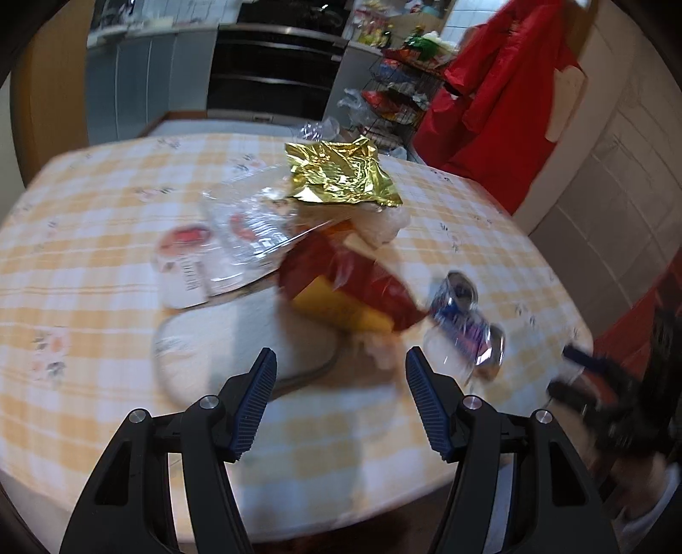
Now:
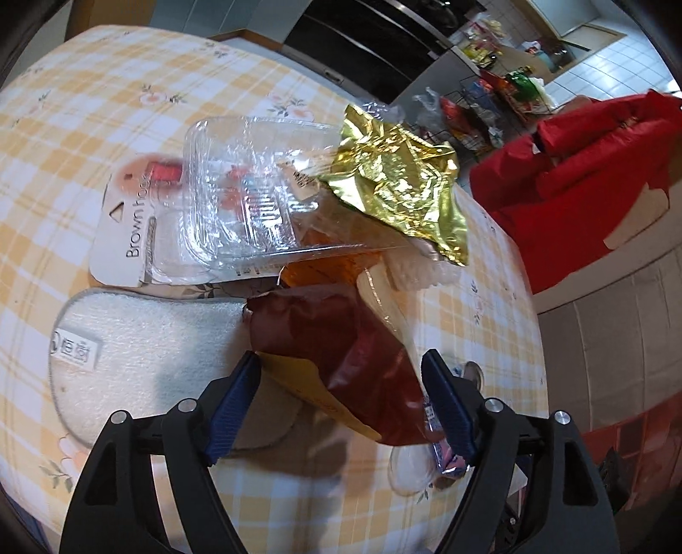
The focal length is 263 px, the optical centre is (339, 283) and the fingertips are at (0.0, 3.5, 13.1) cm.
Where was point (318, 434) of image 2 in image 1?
[359, 354]
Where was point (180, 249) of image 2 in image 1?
[226, 270]
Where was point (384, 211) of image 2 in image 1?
[334, 197]
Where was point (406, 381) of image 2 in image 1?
[386, 280]
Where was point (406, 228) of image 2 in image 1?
[352, 201]
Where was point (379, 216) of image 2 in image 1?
[331, 200]
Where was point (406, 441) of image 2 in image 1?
[412, 320]
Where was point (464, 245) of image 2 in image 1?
[396, 194]
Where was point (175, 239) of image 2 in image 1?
[219, 266]
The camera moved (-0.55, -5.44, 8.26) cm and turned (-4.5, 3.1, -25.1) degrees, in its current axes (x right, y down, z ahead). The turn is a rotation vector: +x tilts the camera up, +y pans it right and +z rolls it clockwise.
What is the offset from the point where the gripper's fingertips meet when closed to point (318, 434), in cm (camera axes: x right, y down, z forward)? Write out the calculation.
Match in image 1: (359, 354)
Lens distortion: too large to triangulate
Depth by eye ≈ 15.3 cm
Right of the camera ≈ -1.4 cm
Down from the camera ≈ 10.1 cm
From the fingertips = (right, down, depth) - fingertips = (-1.4, 10.1, 15.3) - (0.0, 3.5, 13.1) = (-1.4, 6.6, 2.2) cm
Would closing now pinch that exact spot? no
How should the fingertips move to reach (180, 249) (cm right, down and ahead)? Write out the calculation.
Match in image 1: (226, 270)
Lens distortion: significant, but it mostly cancels in the depth
With the camera's turn undone = (226, 270) rotated by (4.5, -3.1, 25.1) degrees = (229, 197)
Parallax in y = 197 - 249 = -52 px
Pixels from centre = 197 - 283 = -86 px
Depth = (focal length × move down - pixels from centre × move ahead) / parallax = (263 × (-5.44) - (-86) × 8.26) / (-52) = (-1430.72 - (-710.36)) / (-52) = -720.36 / (-52) = 13.9 cm
Right of the camera ≈ -9.7 cm
Down from the camera ≈ -2.1 cm
From the fingertips = (right, down, depth) - fingertips = (-9.7, -2.1, 13.9) - (0.0, 3.5, 13.1) = (-9.7, -5.6, 0.8) cm
Would closing now pinch that exact spot? no
